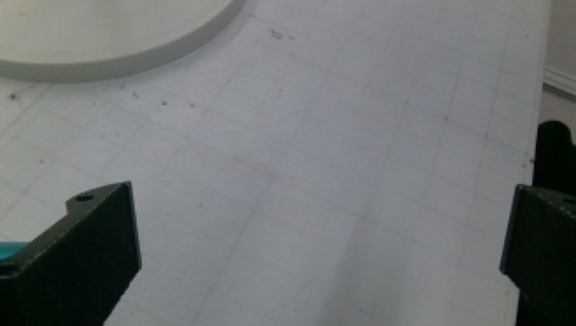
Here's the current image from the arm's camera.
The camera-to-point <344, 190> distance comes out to 18.5 cm.
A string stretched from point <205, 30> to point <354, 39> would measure 9.2 cm.
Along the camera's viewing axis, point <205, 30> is 22.0 cm out.
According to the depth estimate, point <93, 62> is 19.4 cm from the camera.
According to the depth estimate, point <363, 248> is 17.0 cm from the camera.
